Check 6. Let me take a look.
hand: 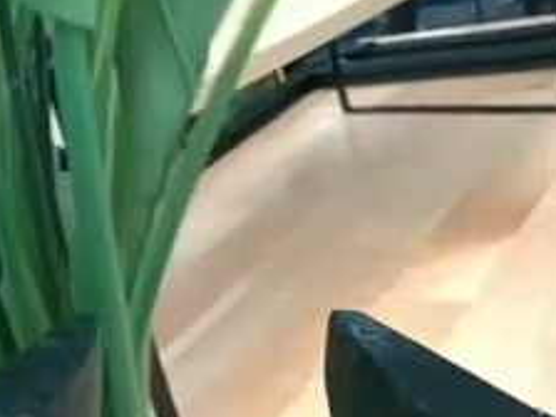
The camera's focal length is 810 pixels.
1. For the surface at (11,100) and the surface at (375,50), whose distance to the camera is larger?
The more distant is the surface at (375,50).
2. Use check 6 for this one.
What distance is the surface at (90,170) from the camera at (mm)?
It's 114 mm away.
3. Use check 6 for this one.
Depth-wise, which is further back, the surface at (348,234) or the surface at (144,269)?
The surface at (348,234) is further away.
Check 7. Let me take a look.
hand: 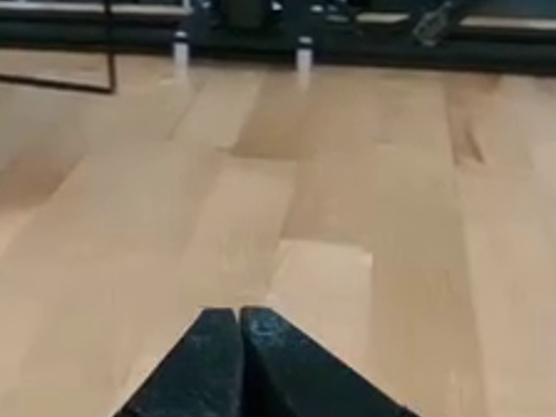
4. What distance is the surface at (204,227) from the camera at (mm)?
Roughly 446 mm from the viewpoint.
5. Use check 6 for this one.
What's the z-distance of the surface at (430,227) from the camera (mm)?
About 503 mm from the camera.
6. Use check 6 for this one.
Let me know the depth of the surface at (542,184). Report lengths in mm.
Roughly 522 mm.
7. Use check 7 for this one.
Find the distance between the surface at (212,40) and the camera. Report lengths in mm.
The surface at (212,40) sits about 708 mm away.
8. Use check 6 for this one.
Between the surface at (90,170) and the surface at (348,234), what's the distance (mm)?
Around 414 mm.
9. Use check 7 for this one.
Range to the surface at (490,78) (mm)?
Roughly 689 mm from the viewpoint.
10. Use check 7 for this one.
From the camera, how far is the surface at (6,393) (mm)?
It's about 316 mm away.
